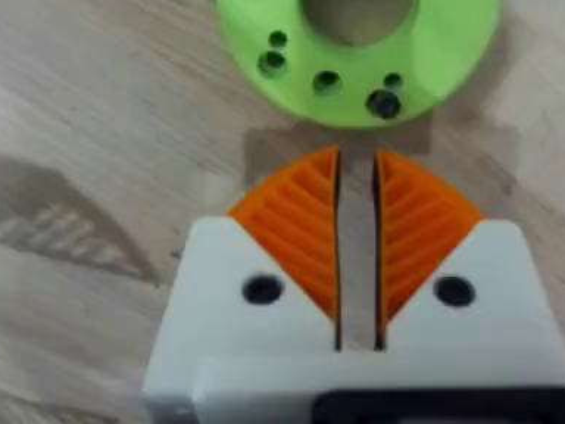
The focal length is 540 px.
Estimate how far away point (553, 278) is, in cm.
24.1
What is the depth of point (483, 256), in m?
0.142
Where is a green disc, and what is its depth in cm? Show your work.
Pixel: (370, 86)
Opposite edges: (218, 11), (498, 11)
Apparent size = 498 - 218 = 280 px
True size: about 8.9 cm
Distance from the camera = focal length * true size / apparent size = 540 * 8.9 / 280 = 17.2 cm
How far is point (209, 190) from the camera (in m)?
0.220
